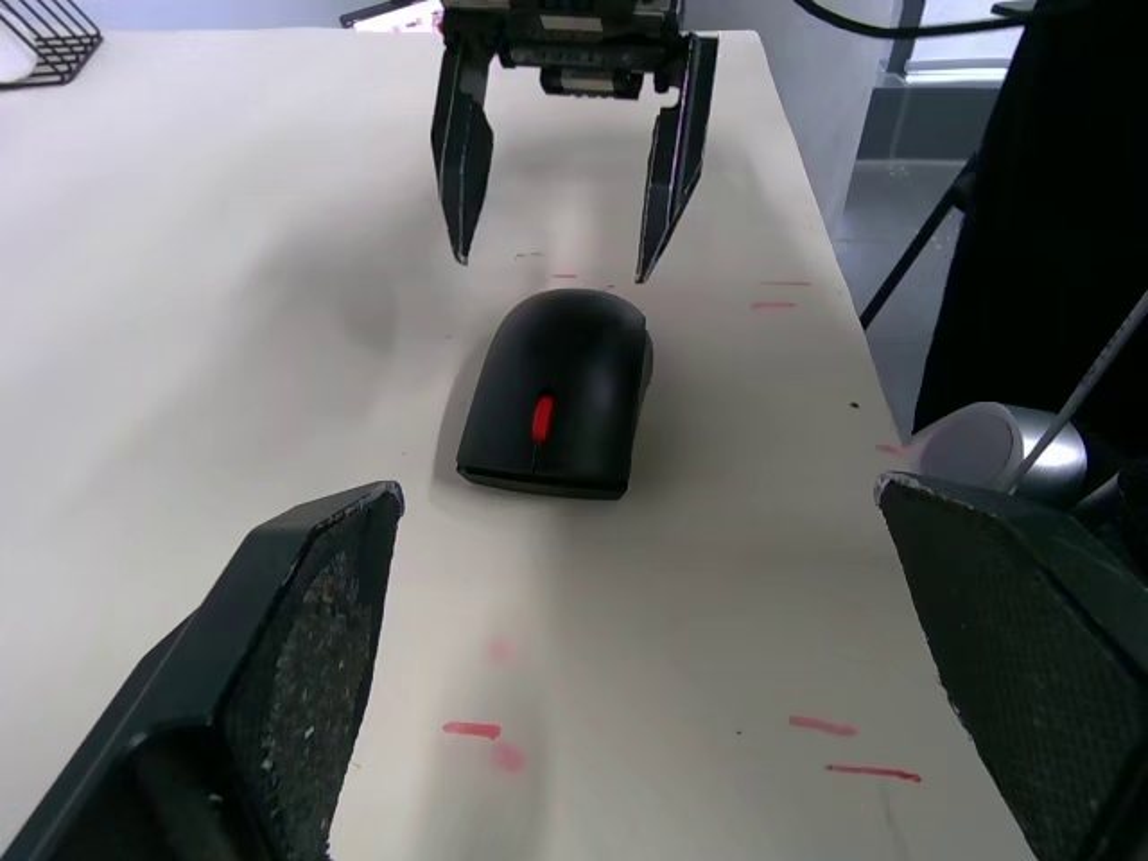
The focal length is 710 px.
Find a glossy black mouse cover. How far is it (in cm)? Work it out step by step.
Pixel: (551, 422)
Edges: (481, 375), (639, 408)
Size in pixels = sqrt((639 - 481)**2 + (408 - 375)**2) = 161 px
Real size ~ 5.8 cm
Distance = focal length * real size / size in pixels = 710 * 5.8 / 161 = 25.6 cm
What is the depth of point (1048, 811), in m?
0.068
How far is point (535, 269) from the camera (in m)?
0.354
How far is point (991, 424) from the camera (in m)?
0.384
